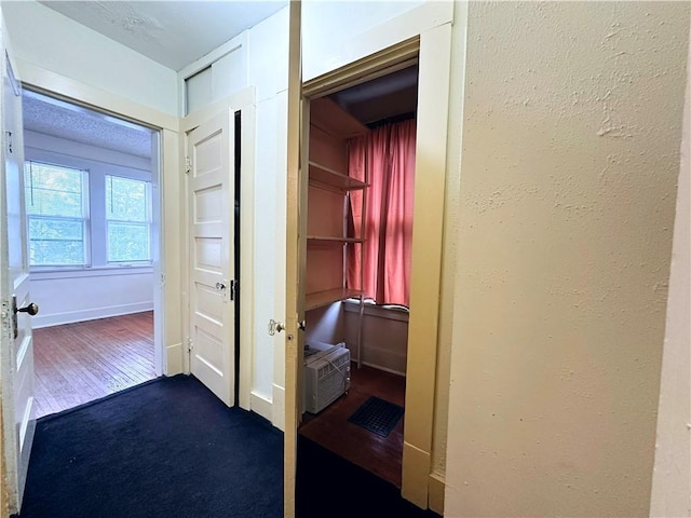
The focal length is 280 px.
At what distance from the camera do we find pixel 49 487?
1.36 metres

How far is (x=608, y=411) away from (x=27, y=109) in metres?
5.13

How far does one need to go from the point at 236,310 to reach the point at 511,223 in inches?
75.4

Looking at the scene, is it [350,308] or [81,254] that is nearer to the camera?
[350,308]

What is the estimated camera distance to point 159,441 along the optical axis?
168 centimetres

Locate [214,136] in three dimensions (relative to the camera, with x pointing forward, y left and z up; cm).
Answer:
(208, 96, 90)

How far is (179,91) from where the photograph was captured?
2.37 meters

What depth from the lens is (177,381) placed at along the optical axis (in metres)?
2.36

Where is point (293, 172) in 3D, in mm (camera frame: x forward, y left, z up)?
(1013, 187, 310)

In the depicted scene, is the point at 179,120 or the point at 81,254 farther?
the point at 81,254

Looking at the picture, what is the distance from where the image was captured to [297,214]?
1024 millimetres

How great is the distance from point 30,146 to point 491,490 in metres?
5.71

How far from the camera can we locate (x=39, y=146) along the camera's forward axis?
12.3 feet

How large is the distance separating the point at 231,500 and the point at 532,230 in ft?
5.49

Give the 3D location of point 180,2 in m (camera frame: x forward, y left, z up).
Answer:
(1.68, 0.97, 1.52)

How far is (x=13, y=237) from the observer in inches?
51.1

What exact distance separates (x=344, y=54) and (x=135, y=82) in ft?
5.90

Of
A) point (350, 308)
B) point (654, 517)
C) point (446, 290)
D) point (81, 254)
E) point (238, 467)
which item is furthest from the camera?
point (81, 254)

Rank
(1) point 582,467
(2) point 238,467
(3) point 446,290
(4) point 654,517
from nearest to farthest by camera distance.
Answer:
(4) point 654,517 → (1) point 582,467 → (3) point 446,290 → (2) point 238,467

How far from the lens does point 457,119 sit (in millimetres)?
1162

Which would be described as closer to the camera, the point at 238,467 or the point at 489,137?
the point at 489,137

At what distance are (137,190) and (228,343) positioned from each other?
430 centimetres

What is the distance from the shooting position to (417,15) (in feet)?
3.98
